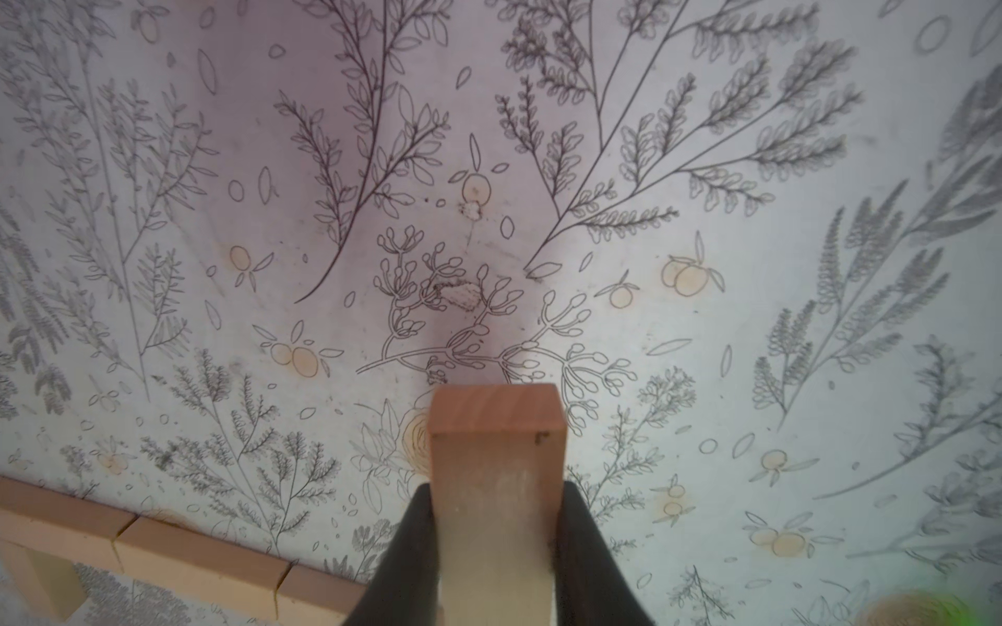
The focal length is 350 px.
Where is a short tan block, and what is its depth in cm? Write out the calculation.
Location: (217, 572)
Edges: (116, 541), (275, 590)
Apparent span = √((275 - 116)² + (590 - 541)²) = 166 px
Physical span ≈ 9.0 cm
Depth = focal length × physical span / apparent span = 350 × 9.0 / 166 = 19.0 cm
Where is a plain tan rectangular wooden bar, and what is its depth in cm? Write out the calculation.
Location: (496, 426)
Edges: (432, 505), (560, 505)
Apparent span = 560 - 432 = 128 px
Physical span ≈ 3.0 cm
Depth = focal length × physical span / apparent span = 350 × 3.0 / 128 = 8.2 cm
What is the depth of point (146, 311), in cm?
14.3
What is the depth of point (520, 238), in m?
0.111
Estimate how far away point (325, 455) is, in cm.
15.9
